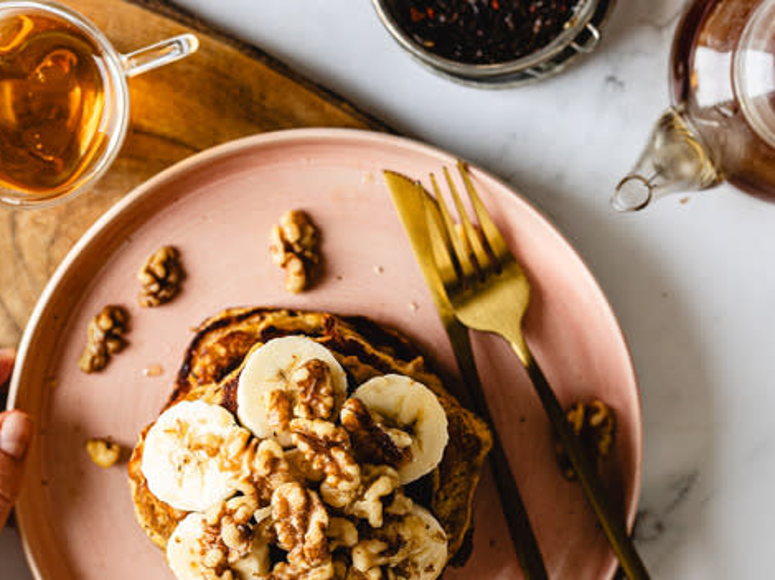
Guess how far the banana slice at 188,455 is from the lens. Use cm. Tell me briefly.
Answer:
The depth of the banana slice at 188,455 is 39.2 centimetres.
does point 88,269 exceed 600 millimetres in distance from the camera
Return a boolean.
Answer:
false
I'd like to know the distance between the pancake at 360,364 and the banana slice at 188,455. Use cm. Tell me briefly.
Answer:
From the pancake at 360,364 to the banana slice at 188,455 it is 6.6 centimetres.
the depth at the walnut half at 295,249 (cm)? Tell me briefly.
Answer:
Seen from the camera, the walnut half at 295,249 lies at a depth of 44.4 centimetres.
